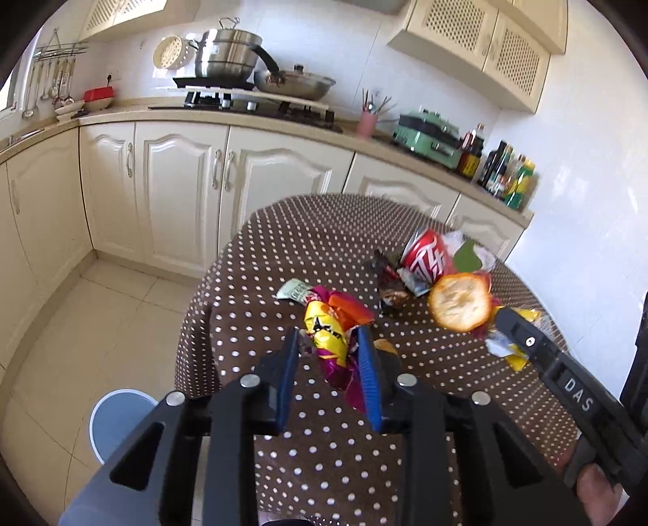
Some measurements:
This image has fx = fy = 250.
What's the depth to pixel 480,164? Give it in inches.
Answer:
39.0 inches
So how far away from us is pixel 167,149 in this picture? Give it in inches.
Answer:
26.6 inches
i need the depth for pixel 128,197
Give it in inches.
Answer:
30.4 inches
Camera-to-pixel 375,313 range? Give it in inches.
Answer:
9.0 inches
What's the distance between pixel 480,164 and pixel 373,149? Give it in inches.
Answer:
27.7 inches
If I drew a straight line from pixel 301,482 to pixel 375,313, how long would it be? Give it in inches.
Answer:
6.3 inches
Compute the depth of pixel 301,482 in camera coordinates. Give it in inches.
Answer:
4.1 inches
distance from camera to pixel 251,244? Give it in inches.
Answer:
10.4 inches
